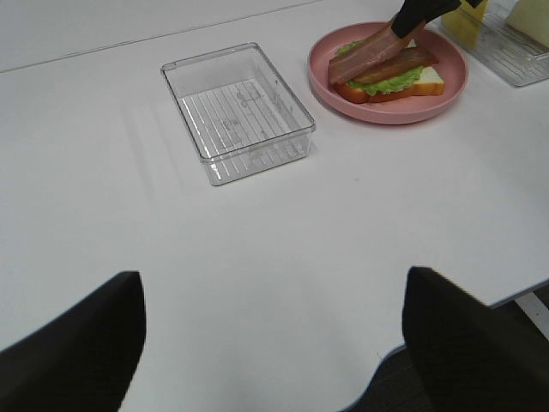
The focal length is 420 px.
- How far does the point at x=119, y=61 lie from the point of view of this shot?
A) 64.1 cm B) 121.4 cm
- A
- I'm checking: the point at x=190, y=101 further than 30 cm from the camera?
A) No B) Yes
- B
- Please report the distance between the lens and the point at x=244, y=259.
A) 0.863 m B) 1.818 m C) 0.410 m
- C
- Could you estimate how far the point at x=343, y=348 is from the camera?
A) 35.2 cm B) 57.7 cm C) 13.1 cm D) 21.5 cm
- A
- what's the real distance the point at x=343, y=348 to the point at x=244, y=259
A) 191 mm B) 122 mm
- B
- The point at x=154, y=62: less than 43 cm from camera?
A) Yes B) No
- B
